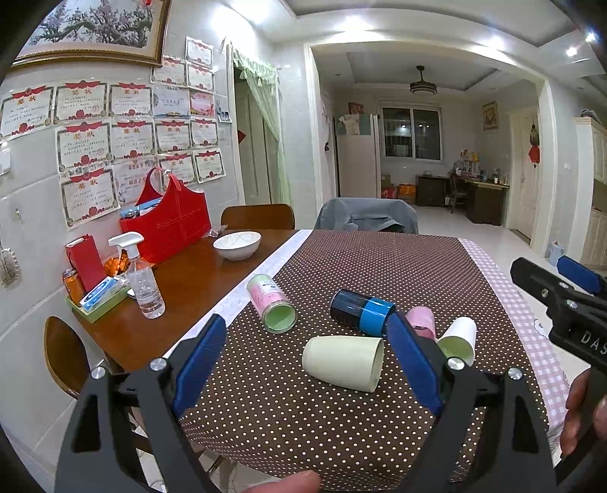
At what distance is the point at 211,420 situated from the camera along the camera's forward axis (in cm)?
24.7

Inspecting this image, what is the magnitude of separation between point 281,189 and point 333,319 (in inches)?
88.20

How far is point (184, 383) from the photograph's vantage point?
67mm

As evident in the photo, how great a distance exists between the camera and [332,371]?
279mm

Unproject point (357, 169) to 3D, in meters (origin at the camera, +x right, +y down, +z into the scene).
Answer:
(0.887, -1.422, 3.717)

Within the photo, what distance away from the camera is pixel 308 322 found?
1.480ft

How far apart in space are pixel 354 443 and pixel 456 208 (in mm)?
5014

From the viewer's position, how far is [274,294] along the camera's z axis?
43.7cm

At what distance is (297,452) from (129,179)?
1114 millimetres

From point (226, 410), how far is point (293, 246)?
24.33 inches

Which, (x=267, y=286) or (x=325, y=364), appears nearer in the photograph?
(x=325, y=364)

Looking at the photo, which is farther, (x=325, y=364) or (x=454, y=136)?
(x=454, y=136)

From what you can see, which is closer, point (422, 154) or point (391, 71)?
point (391, 71)

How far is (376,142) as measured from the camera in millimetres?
3431

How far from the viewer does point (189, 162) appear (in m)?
1.149

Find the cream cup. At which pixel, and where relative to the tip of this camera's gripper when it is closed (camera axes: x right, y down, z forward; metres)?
(343, 363), offset (0.049, 0.106, 0.143)

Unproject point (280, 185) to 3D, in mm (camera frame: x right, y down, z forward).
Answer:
(-273, -744, 2475)

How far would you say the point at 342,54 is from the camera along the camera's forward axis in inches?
93.06
